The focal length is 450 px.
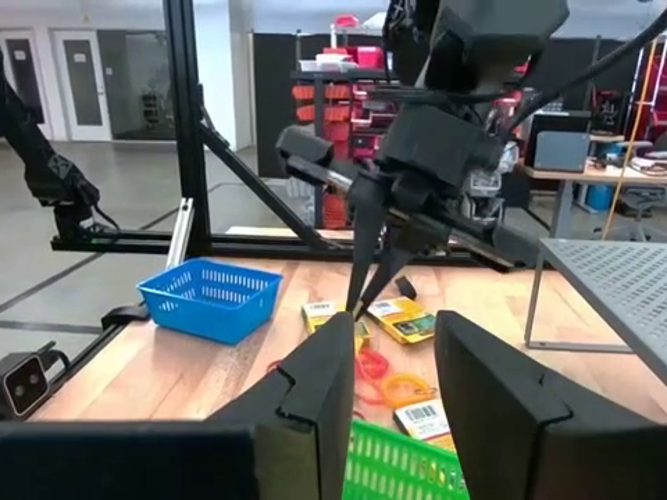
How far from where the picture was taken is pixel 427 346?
53.5 centimetres

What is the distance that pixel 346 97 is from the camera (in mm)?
2529

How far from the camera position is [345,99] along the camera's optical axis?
2539 mm

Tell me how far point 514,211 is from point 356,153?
7.586 ft

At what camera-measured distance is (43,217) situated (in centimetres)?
368.7

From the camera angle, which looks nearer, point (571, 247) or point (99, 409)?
point (99, 409)

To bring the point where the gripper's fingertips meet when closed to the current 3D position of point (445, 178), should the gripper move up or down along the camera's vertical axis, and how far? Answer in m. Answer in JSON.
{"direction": "up", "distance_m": 0.060}

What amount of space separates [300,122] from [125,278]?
1444mm

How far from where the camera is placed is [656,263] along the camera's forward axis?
430 millimetres

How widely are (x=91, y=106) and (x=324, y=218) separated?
373.4 centimetres

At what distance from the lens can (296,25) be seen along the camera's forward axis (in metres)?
4.697

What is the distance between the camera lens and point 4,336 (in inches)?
81.57

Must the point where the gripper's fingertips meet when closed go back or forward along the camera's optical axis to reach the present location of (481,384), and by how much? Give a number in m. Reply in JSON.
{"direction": "back", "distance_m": 0.034}

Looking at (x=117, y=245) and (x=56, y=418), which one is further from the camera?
(x=117, y=245)

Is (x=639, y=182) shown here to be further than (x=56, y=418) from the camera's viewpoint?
Yes

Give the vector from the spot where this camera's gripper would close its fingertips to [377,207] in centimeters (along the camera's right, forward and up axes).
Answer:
(1.4, 17.9, 4.6)

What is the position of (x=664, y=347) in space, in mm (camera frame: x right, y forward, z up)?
(215, 279, -64)

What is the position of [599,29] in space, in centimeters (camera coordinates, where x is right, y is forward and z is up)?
(267.6, 436.2, 221.4)

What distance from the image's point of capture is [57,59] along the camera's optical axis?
16.308 ft

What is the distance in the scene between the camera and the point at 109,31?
487.7 centimetres

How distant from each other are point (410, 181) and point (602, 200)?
3931 millimetres

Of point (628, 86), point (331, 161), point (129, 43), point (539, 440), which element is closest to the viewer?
point (539, 440)

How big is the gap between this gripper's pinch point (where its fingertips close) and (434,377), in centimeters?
39.6

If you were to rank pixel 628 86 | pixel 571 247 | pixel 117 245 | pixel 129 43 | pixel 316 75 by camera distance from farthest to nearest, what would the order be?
pixel 129 43 → pixel 628 86 → pixel 316 75 → pixel 117 245 → pixel 571 247

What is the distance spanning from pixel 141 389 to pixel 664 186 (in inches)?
96.43

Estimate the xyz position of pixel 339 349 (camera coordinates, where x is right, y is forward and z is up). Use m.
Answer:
(0.001, 0.081, -0.018)

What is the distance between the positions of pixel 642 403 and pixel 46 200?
939mm
